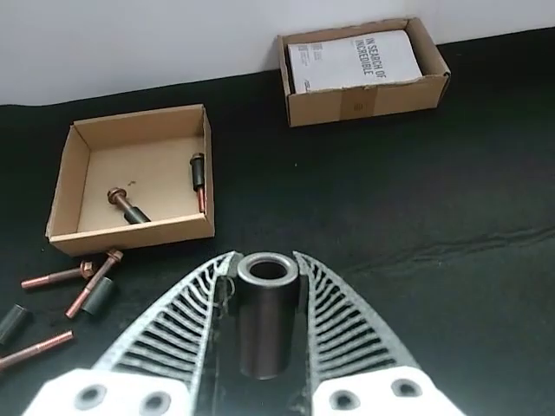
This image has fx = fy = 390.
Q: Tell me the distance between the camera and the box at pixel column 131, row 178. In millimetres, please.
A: Approximately 469 millimetres
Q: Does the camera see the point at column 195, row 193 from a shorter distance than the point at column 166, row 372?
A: Nope
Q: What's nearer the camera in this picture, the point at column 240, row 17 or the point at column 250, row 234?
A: The point at column 250, row 234
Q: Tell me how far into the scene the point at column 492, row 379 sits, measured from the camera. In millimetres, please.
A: Approximately 326 millimetres
